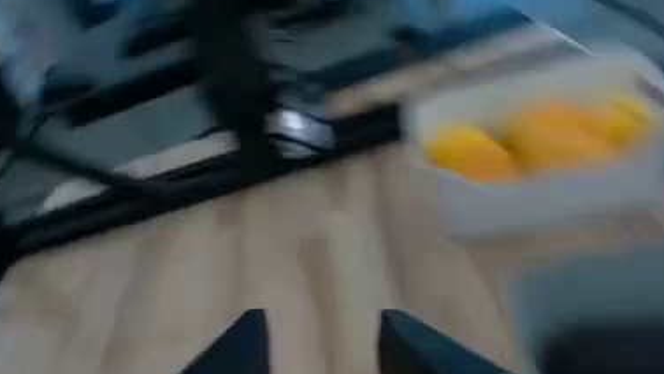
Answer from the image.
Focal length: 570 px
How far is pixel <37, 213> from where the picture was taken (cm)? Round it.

78

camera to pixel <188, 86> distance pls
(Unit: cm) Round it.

108

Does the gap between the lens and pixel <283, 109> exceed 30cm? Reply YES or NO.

YES

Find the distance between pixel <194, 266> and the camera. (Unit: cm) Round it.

59

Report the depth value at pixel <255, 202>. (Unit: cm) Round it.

66

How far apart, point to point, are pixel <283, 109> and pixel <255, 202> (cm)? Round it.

11

